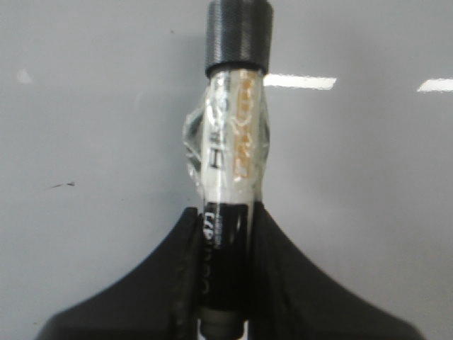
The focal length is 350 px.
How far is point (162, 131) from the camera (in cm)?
14.7
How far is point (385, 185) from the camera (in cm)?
15.5
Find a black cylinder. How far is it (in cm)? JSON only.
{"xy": [239, 24], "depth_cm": 11.1}
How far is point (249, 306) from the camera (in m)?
0.103
